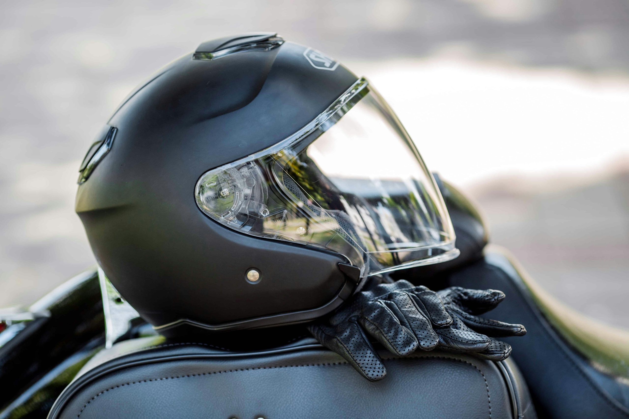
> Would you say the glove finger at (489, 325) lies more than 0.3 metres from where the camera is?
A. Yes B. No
A.
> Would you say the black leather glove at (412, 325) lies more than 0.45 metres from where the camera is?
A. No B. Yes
B.
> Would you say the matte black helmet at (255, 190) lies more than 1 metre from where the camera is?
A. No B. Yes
A.
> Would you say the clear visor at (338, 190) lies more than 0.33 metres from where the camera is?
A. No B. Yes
B.
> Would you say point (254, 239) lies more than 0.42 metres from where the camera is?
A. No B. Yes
B.
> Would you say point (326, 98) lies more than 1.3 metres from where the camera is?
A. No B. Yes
A.
